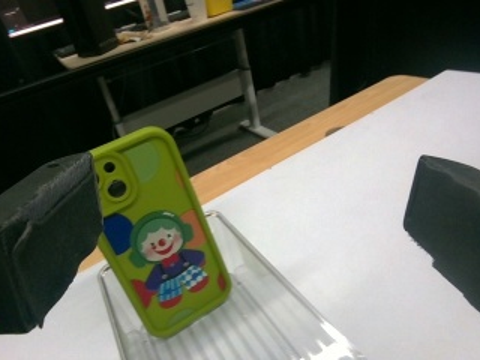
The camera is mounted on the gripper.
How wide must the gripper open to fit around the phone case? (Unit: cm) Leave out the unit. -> 7.4
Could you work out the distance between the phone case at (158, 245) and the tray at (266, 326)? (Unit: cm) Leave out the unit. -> 10.3
